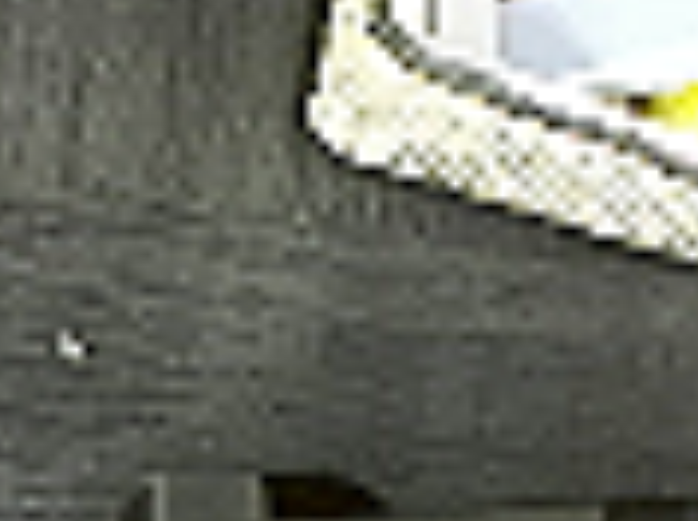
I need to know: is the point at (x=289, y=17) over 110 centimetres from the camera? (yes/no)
no
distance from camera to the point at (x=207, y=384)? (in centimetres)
From the lens, the point at (x=207, y=384) is about 60.9 centimetres away.
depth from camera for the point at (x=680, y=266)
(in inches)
In this image, the depth of the point at (x=680, y=266) is roughly 26.3 inches.
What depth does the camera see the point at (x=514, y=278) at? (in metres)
Along the camera's viewing axis, the point at (x=514, y=278) is 0.647 metres out.
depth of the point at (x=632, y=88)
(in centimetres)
The point at (x=632, y=88) has a depth from the camera of 53.0 centimetres.
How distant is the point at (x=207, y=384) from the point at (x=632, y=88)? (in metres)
Measured in 3D, the distance from the point at (x=632, y=88) to the point at (x=207, y=384) is 0.279 metres.
